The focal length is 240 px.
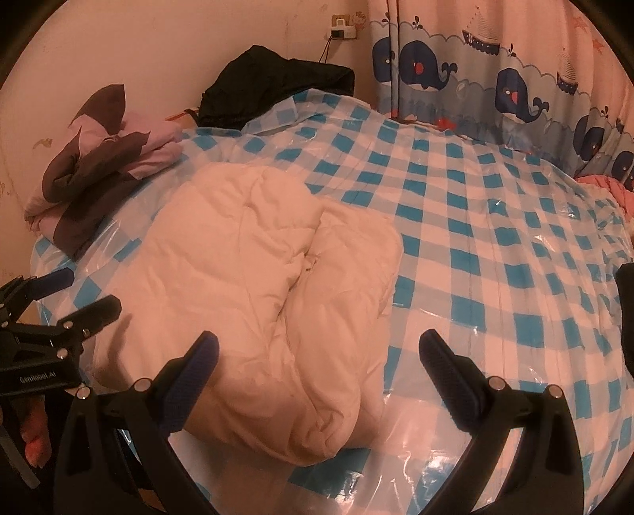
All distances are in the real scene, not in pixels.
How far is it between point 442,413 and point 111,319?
0.30 meters

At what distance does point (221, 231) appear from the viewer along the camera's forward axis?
20.4cm

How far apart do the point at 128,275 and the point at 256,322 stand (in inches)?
5.65

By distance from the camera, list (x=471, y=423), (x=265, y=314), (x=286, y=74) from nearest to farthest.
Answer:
(x=471, y=423)
(x=265, y=314)
(x=286, y=74)

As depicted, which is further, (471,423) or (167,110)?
(167,110)

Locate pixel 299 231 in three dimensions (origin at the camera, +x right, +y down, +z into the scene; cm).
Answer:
(-1.6, -3.2, 22.4)

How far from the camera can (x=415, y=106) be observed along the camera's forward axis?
2.638ft

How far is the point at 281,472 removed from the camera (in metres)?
0.16

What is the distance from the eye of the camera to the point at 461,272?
33.9 cm

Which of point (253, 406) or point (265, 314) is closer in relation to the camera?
point (253, 406)

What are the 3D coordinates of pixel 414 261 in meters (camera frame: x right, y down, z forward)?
(0.151, -0.008, 0.361)

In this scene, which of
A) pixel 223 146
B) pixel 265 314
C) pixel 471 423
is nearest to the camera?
pixel 471 423

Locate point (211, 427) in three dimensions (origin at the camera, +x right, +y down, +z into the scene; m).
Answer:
(-0.064, 0.097, 0.114)

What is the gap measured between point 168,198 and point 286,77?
0.63 m

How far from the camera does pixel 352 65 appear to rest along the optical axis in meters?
0.87

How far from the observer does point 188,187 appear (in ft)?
0.81

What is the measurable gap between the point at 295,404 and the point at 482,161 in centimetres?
76.8

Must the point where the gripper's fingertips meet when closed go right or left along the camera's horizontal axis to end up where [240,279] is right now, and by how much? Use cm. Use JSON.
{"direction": "left", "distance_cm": 6.1}

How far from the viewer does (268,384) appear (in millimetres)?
138

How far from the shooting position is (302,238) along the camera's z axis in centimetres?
22.4

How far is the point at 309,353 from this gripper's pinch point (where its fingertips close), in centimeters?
4.2

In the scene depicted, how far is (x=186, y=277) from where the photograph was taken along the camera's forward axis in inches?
7.07

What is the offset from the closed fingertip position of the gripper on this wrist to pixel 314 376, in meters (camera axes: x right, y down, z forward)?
(-0.003, 0.037, 0.022)

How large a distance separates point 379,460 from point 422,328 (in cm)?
16.3

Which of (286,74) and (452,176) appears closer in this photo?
(452,176)

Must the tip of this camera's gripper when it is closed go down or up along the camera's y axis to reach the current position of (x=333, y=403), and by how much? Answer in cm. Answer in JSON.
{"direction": "down", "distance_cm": 4.9}

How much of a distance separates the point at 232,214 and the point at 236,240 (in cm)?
3.3
